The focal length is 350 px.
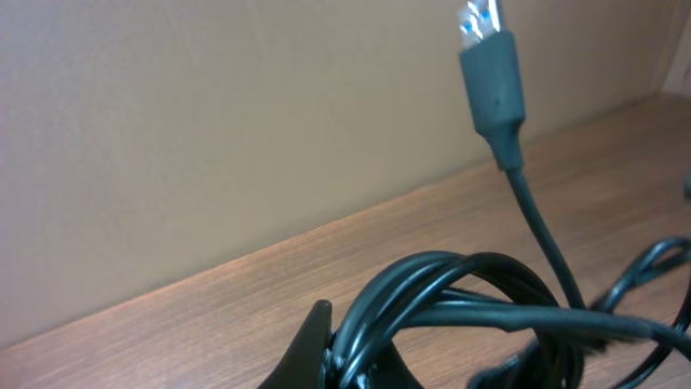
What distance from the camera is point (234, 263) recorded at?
0.616 meters

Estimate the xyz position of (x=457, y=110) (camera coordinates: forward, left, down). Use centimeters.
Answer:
(62.0, -19.7, -15.0)

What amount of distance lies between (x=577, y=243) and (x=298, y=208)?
0.434 meters

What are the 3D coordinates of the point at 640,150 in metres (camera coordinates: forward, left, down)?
(0.603, -0.513, -0.077)

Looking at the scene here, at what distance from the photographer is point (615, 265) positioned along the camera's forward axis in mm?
444

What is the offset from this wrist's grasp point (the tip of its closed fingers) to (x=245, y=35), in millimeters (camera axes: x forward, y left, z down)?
(369, 134, -247)

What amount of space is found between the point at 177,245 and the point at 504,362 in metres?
0.517

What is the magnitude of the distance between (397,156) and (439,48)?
0.622 feet

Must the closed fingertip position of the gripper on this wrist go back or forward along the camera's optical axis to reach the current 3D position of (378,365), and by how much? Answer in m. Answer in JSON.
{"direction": "back", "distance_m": 0.034}

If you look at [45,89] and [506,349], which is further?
[45,89]

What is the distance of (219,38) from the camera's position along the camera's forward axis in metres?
0.457

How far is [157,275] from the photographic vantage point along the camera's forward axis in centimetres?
60.9

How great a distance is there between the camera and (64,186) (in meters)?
0.488

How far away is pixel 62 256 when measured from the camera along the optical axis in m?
0.538

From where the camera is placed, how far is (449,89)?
0.593 m

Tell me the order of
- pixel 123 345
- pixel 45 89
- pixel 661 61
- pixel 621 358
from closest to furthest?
pixel 621 358, pixel 45 89, pixel 123 345, pixel 661 61

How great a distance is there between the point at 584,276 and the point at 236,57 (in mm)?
540

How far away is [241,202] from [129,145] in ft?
0.599

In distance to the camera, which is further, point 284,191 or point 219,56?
point 284,191

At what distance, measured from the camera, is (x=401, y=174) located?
65.5 centimetres

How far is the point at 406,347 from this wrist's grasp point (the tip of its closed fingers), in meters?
0.368

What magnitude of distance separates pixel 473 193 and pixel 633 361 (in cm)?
32.0

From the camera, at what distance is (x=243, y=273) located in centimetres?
58.9

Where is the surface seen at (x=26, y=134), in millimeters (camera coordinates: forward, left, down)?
(442, 409, -77)

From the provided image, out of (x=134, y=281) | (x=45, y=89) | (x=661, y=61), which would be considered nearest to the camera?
(x=45, y=89)

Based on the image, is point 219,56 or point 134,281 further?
point 134,281

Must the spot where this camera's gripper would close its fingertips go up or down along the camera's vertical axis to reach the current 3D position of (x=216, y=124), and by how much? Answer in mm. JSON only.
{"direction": "up", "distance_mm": 137}
